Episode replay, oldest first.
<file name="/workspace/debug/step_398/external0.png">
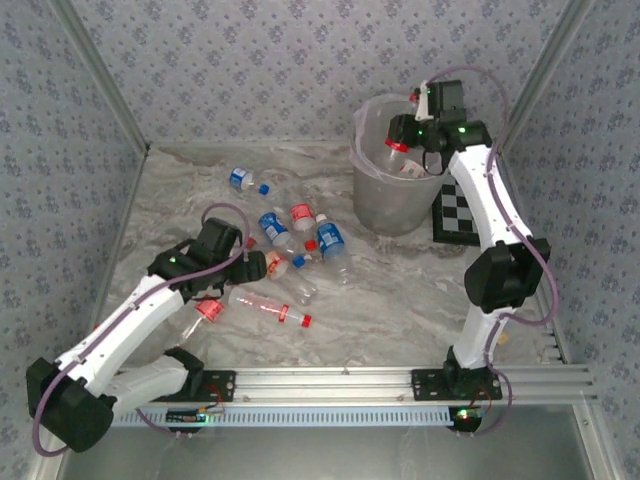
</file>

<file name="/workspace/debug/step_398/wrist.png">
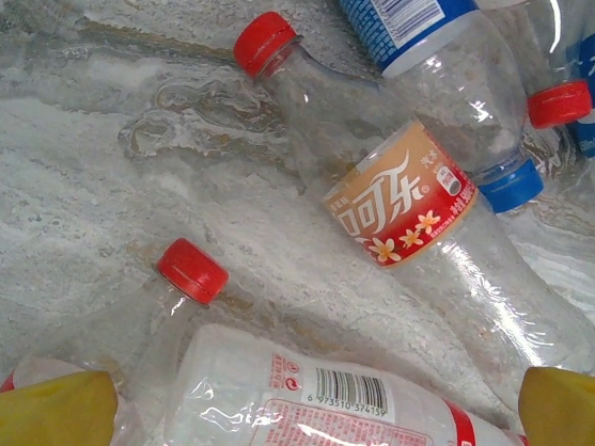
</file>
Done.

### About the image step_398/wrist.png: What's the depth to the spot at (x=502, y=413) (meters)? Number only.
0.247

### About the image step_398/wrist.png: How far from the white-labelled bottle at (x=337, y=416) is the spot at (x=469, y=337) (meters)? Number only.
0.082

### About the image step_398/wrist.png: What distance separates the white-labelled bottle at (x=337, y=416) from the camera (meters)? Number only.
0.174

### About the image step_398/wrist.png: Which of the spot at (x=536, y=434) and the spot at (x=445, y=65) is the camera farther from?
spot at (x=445, y=65)

